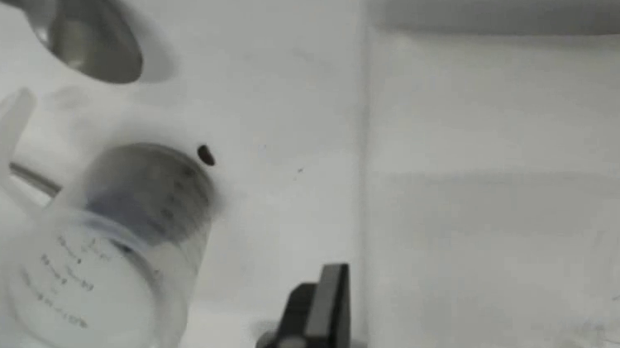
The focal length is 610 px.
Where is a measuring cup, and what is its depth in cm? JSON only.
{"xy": [98, 253], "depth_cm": 25.9}
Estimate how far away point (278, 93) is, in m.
0.299
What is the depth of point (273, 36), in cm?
28.1
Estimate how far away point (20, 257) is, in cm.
26.4
